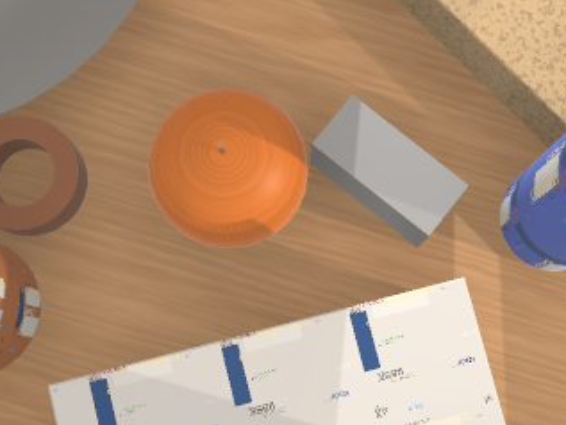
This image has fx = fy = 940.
How far away does the surface at (x=377, y=388) sit from the point where this was shot, in inches? Reply in plain English.
The estimated depth of the surface at (x=377, y=388) from the camera is 13.9 inches.

Assess if the surface at (x=486, y=366) is at a larger distance from the camera than the surface at (x=452, y=50). Write 1 for yes and 0 for no.
0

Which one's nearer, the surface at (x=372, y=368) or the surface at (x=227, y=291)? Reply in plain English.
In the comparison between the surface at (x=372, y=368) and the surface at (x=227, y=291), the closer to the camera is the surface at (x=372, y=368).

Estimate how far from the lens the block at (x=386, y=172) is. Use inches. Reply in plain English.
Seen from the camera, the block at (x=386, y=172) lies at a depth of 16.6 inches.

Taking 30 inches as the threshold, is the surface at (x=106, y=399) beyond it from the camera? Write 1 for yes and 0 for no.
0

Give me the range from the camera to the surface at (x=122, y=381). Use inches. Reply in plain English.
The surface at (x=122, y=381) sits 14.0 inches from the camera.

